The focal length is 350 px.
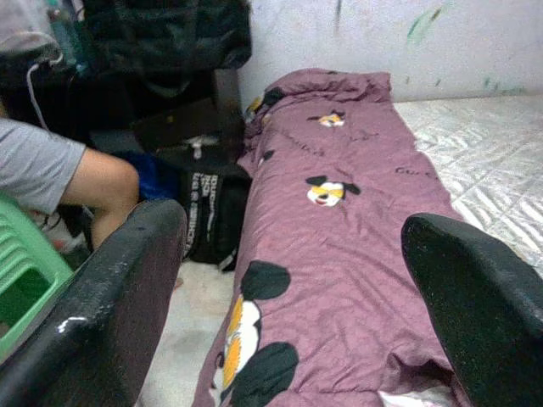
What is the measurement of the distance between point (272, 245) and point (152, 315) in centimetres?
58.1

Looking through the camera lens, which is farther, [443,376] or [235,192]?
[235,192]

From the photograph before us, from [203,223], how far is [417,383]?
880 mm

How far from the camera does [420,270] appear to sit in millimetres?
93

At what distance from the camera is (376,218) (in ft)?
2.249

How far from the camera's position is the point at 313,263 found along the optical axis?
1.948 feet

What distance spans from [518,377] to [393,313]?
461mm

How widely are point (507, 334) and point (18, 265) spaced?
3.011 ft

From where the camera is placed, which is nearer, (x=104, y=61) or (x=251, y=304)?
(x=251, y=304)

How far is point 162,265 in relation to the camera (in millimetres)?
82

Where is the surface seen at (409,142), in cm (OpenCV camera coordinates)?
(38.5, -17.0, 96.4)

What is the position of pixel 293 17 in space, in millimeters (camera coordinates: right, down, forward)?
(79, -674, 1250)

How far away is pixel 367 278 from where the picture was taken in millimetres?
547

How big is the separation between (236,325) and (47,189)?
0.536 meters

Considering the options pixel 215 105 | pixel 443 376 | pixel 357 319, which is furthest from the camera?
pixel 215 105

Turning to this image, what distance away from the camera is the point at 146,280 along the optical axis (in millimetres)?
71

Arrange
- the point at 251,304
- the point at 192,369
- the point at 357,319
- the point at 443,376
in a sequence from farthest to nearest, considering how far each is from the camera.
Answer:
the point at 192,369 > the point at 251,304 > the point at 357,319 > the point at 443,376

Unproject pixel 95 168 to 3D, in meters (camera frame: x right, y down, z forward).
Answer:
(-0.418, -0.081, 0.814)

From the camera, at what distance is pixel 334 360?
1.412 ft

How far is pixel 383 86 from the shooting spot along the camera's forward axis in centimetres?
124.7

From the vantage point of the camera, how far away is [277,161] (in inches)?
36.92

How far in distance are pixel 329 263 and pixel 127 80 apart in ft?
2.717

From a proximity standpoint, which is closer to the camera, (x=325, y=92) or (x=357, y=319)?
(x=357, y=319)
